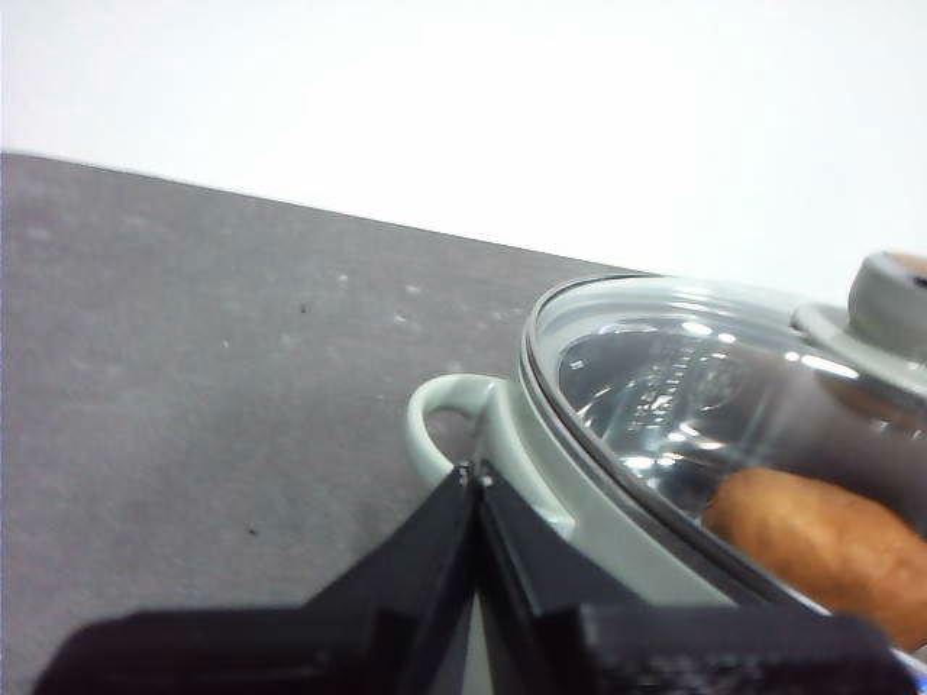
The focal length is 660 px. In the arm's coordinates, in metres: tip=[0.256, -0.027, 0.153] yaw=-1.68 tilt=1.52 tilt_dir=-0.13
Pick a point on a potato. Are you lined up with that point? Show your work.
Potato: pixel (826, 543)
Spot straight below the gripper: below the image
Gap right in the image ~ 0.141 m
Gap up in the image ~ 0.077 m
Image right, in the arm's axes = (cos(yaw), sin(yaw)) = (cos(-1.68), sin(-1.68)) = (-0.109, -0.994)
Image up, in the arm's axes = (-sin(yaw), cos(yaw)) = (0.994, -0.109)
Move = gap right * image right + gap up * image up = 0.141 * (-0.109, -0.994) + 0.077 * (0.994, -0.109) = (0.061, -0.149) m
Goal = tip + move = (0.256, -0.027) + (0.061, -0.149) = (0.317, -0.176) m
Distance to move = sqrt(0.061**2 + (-0.149)**2) = 0.161 m
Lined up (within 0.02 m)? 0.161 >= 0.02, so no
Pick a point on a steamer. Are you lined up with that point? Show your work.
Steamer: pixel (580, 507)
Spot straight below the gripper: below the image
Gap right in the image ~ 0.032 m
Gap up in the image ~ 0.026 m
Image right, in the arm's axes = (cos(yaw), sin(yaw)) = (cos(-1.68), sin(-1.68)) = (-0.109, -0.994)
Image up, in the arm's axes = (-sin(yaw), cos(yaw)) = (0.994, -0.109)
Move = gap right * image right + gap up * image up = 0.032 * (-0.109, -0.994) + 0.026 * (0.994, -0.109) = (0.022, -0.035) m
Goal = tip + move = (0.256, -0.027) + (0.022, -0.035) = (0.278, -0.062) m
Distance to move = sqrt(0.022**2 + (-0.035)**2) = 0.041 m
Lined up (within 0.02 m)? 0.041 >= 0.02, so no
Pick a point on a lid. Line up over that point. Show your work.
Lid: pixel (681, 393)
Spot straight below the gripper: below the image
Gap right in the image ~ 0.117 m
Gap up in the image ~ 0.175 m
Image right, in the arm's axes = (cos(yaw), sin(yaw)) = (cos(-1.68), sin(-1.68)) = (-0.109, -0.994)
Image up, in the arm's axes = (-sin(yaw), cos(yaw)) = (0.994, -0.109)
Move = gap right * image right + gap up * image up = 0.117 * (-0.109, -0.994) + 0.175 * (0.994, -0.109) = (0.161, -0.135) m
Goal = tip + move = (0.256, -0.027) + (0.161, -0.135) = (0.417, -0.162) m
Distance to move = sqrt(0.161**2 + (-0.135)**2) = 0.210 m
Lined up before the move (within 0.02 m)? 0.210 >= 0.02, so no
